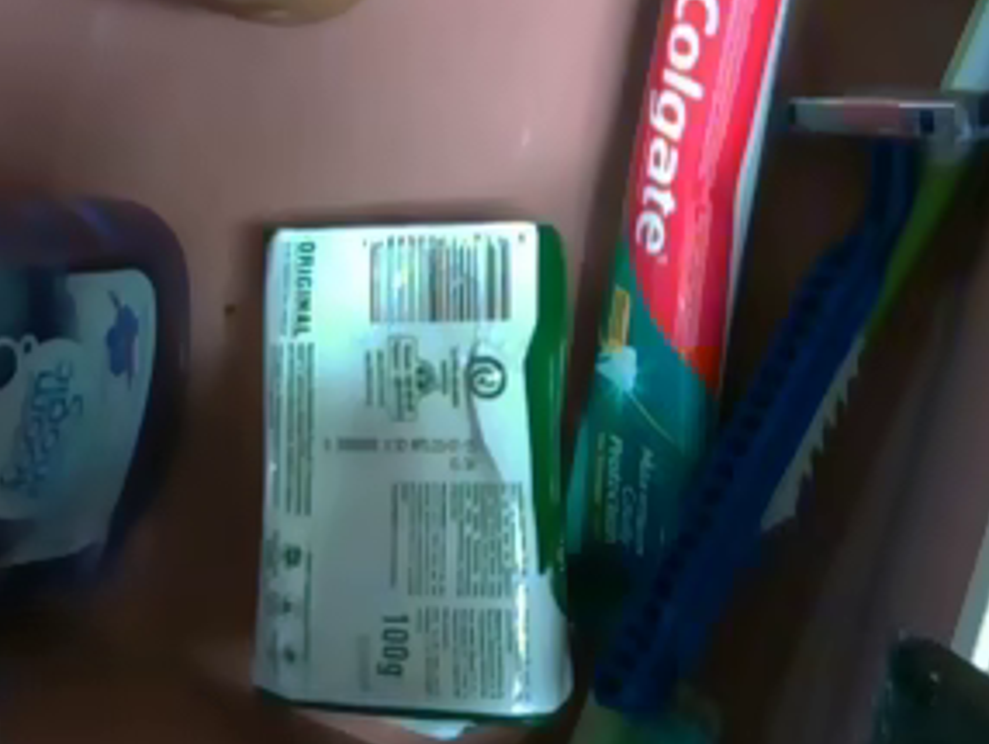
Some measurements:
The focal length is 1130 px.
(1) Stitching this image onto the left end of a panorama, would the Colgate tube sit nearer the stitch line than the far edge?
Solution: yes
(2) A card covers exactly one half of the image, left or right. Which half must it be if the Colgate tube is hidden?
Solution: right
